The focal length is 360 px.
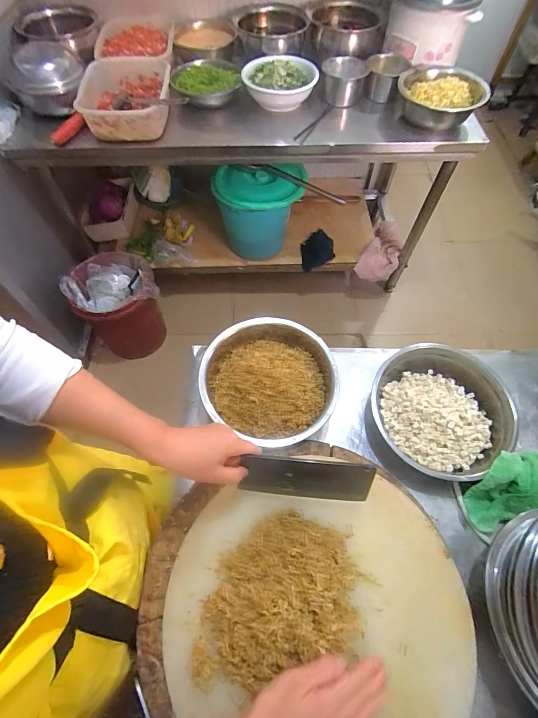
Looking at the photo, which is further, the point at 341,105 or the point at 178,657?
the point at 341,105

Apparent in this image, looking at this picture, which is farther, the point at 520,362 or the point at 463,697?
the point at 520,362

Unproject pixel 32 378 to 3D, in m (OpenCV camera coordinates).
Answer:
(-0.230, 0.019, 0.354)

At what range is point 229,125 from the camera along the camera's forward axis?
4.080ft

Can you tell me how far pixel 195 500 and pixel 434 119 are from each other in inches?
52.10

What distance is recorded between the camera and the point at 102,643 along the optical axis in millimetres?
367

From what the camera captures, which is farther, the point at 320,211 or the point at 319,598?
the point at 320,211

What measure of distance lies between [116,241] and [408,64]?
1380mm

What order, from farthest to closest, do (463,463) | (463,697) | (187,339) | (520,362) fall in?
1. (187,339)
2. (520,362)
3. (463,463)
4. (463,697)

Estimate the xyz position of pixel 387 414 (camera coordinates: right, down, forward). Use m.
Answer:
(0.217, 0.100, 0.661)

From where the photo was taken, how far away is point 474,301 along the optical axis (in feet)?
5.634

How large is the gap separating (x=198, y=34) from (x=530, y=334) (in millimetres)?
1847

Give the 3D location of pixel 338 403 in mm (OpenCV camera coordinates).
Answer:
(135, 85, 701)

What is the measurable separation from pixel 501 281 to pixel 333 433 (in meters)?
1.476

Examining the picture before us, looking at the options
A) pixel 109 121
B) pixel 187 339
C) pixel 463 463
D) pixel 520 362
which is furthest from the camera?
pixel 187 339

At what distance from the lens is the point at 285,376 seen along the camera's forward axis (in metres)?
0.604

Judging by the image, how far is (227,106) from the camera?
1.227 metres

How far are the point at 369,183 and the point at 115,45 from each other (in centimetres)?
125.8

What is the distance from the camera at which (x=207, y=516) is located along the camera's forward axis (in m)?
0.506

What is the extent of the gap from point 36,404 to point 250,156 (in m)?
1.057

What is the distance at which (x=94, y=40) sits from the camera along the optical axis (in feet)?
4.005

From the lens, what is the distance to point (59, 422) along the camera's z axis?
0.385 metres

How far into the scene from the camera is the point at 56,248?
4.572 ft
